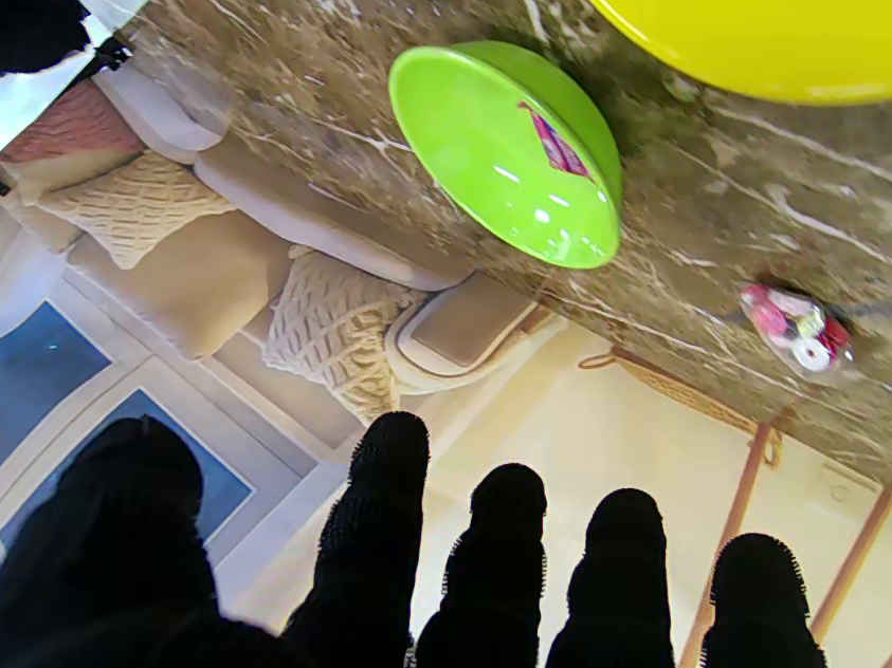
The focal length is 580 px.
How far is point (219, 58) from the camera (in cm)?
56.2
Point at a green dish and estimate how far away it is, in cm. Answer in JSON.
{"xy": [505, 129], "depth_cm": 30.9}
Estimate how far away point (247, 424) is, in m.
0.605
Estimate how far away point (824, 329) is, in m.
0.303
